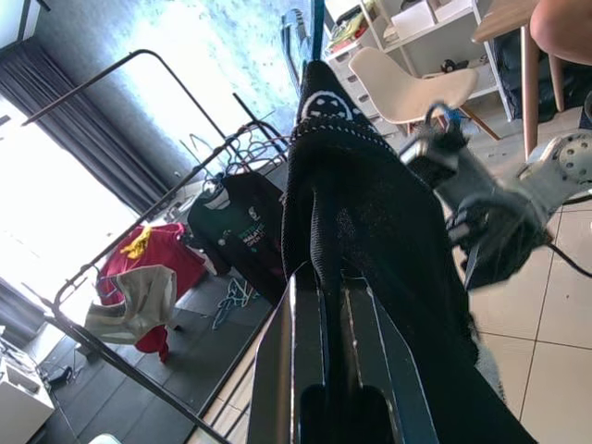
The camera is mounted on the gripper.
### The spot at (330, 73) is how far from the camera? Measure in millimetres. A rough figure will do.
125 millimeters

### The spot at (353, 332) is how far from the camera? Measure in millimetres. A rough figure will do.
73 millimeters

### The spot at (428, 426) is how far from the camera? Measure in millimetres. A rough figure will do.
62 millimeters

### The spot at (146, 316) is how far from the camera? Measure in millimetres. A rough figure will do.
1118 millimeters

